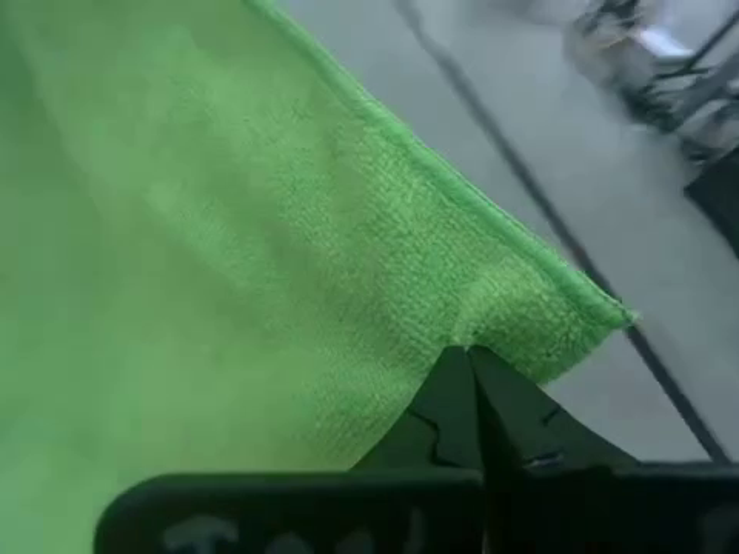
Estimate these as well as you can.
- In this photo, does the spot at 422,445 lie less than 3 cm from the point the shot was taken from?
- no
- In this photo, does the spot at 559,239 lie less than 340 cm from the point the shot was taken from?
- yes
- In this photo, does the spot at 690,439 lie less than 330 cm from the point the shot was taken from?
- yes
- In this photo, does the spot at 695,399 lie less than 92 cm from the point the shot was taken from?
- no
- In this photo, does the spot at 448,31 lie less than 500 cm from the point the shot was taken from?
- yes
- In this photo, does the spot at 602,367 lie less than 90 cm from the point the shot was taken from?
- no
